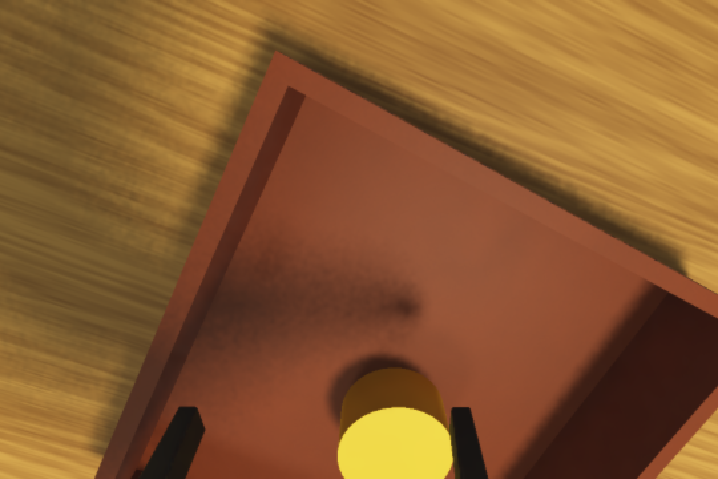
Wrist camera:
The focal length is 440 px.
> Fingertip proximity: the cap at pixel (394, 429) or the spot at pixel (331, 160)? Format: JSON
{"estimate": "cap at pixel (394, 429)"}
> State the lateral offset of the tray at pixel (422, 301) with respect to the gripper tips. (in metres) Format: JSON Positive means right.
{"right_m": 0.031}
> Sighting down the gripper, is the spot at pixel (341, 242) within 0.05 meters of that line? Format: JSON
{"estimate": true}
> What lateral correction lines the TCP up with the spot at pixel (282, 162) (metres)? Format: JSON Count right as positive.
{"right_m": -0.018}
> Along the gripper's pointing direction, would the tray at pixel (422, 301) lie beyond a 0.02 meters advance? Format: JSON
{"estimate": true}
> Measure how far the tray at pixel (422, 301) sits above or below the gripper's centerline in the wrist view. (in metres) Format: JSON Positive means up.
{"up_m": 0.004}
> How far in front of the tool tip does the spot at pixel (282, 162) sit along the tool axis, ignoring sideways offset (metres)? Format: JSON
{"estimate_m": 0.059}
